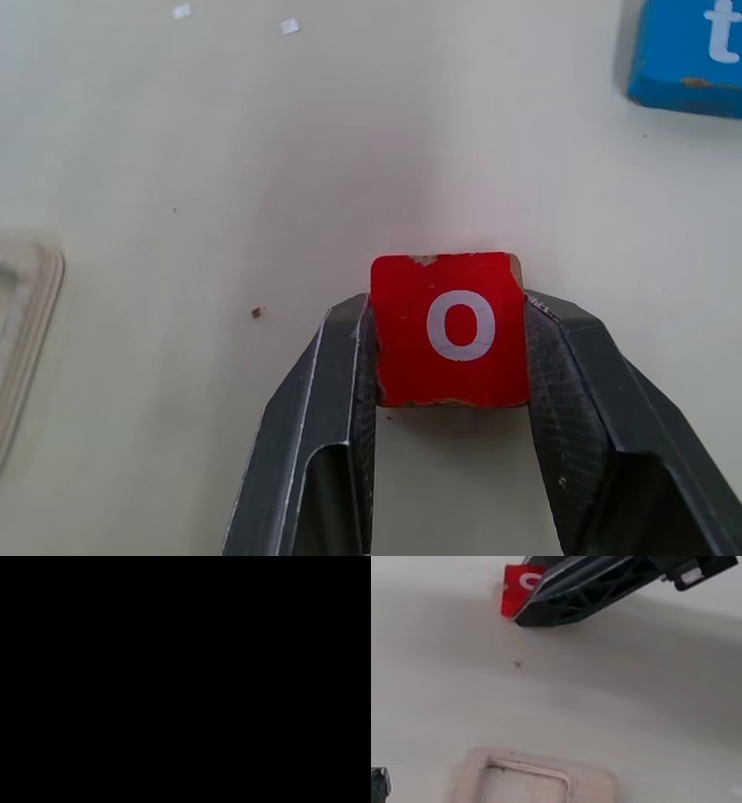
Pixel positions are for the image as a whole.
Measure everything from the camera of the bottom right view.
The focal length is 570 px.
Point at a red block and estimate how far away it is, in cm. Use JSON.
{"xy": [515, 584], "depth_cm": 26.2}
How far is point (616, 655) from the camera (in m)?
0.262
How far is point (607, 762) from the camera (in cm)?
22.7
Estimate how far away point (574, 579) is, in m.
0.245
